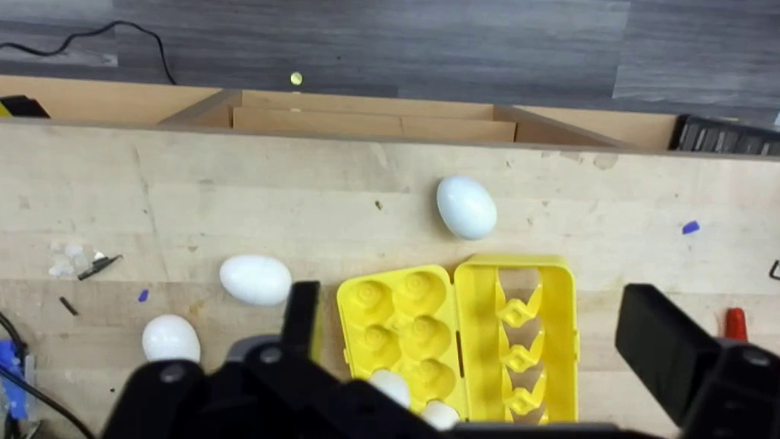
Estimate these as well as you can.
Input: would the single egg be more than 2 centimeters across
a. No
b. Yes
Output: b. Yes
